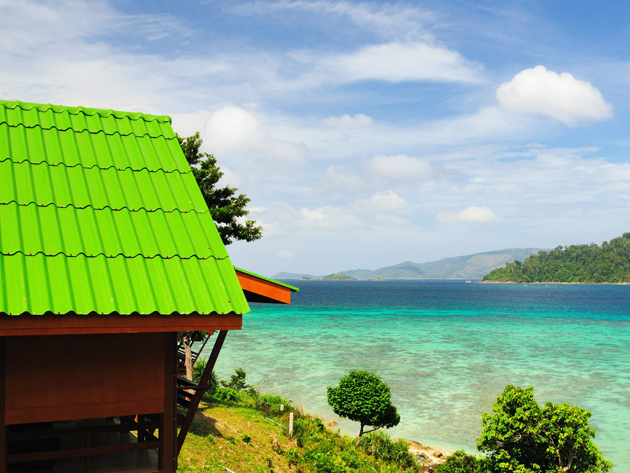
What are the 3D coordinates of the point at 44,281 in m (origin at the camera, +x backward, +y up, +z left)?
(-5.27, -0.46, 2.78)

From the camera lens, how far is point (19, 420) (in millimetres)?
5771

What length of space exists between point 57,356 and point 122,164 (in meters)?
2.73

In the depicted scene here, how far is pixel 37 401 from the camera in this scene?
19.2 ft

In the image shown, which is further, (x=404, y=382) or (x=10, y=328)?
(x=404, y=382)

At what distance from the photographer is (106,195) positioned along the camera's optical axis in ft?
21.7

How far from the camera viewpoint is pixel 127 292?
5.48 metres

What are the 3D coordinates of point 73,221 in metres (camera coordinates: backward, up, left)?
(-6.09, 0.18, 2.87)

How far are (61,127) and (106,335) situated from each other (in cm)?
334

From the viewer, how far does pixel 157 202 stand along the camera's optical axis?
6.78 metres

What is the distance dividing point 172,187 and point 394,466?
19.9 m

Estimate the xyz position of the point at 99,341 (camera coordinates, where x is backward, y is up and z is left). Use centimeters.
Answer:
(-616, -126, 259)

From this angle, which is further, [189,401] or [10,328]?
[189,401]

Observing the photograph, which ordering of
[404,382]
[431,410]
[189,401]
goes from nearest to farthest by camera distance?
[189,401] < [431,410] < [404,382]

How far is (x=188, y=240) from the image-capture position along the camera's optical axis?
6.36m

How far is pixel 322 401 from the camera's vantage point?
39750 millimetres

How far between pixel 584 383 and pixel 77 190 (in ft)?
182

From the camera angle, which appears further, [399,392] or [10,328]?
[399,392]

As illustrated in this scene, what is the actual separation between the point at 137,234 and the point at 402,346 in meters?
66.7

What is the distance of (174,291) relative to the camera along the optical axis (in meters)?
5.69

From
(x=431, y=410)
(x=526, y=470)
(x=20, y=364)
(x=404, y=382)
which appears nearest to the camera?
(x=20, y=364)

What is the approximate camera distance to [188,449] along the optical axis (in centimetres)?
1632

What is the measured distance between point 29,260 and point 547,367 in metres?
61.6
